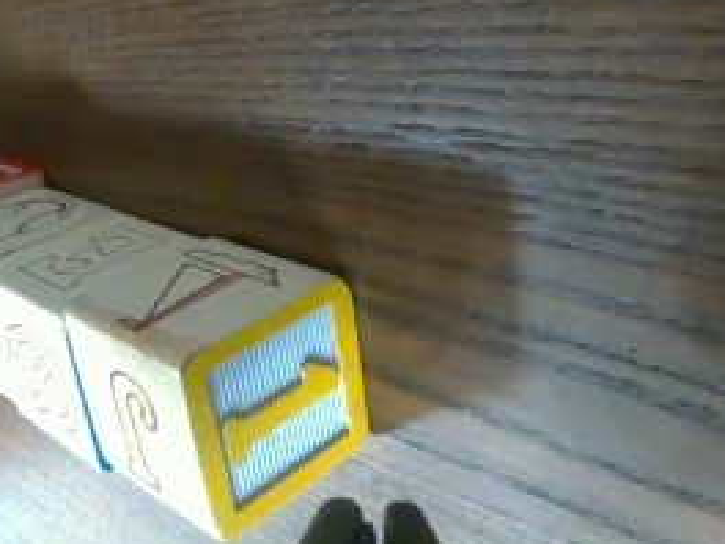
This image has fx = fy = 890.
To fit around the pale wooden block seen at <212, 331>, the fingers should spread 4.1 centimetres.
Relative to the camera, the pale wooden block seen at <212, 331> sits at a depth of 12.2 centimetres.
